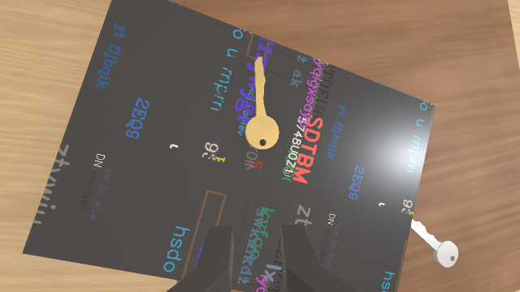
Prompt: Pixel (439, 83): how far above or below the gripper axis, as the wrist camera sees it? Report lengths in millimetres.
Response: 10 millimeters up.

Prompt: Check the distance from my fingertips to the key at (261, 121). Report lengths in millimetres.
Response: About 80 millimeters.

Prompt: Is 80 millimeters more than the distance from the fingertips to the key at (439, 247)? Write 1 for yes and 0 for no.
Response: 0

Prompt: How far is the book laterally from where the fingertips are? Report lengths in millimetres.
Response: 29 millimeters left.

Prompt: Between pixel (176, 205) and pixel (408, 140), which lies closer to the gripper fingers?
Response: Pixel (176, 205).

